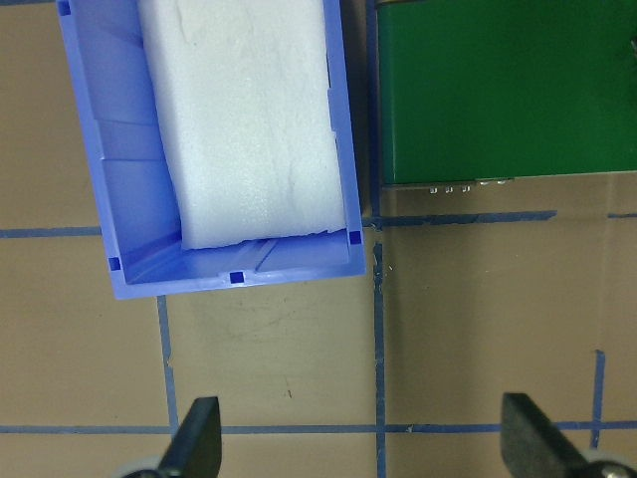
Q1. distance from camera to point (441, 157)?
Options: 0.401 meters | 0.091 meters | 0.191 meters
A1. 0.401 meters

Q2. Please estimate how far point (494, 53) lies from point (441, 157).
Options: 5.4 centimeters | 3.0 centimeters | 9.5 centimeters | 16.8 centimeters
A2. 9.5 centimeters

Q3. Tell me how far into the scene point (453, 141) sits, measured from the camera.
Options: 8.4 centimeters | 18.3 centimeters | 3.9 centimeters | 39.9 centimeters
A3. 39.9 centimeters

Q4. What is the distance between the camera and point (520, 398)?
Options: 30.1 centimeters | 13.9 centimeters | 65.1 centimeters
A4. 13.9 centimeters

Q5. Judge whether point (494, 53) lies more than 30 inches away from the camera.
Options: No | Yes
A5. No

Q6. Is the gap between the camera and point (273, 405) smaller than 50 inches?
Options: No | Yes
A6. Yes

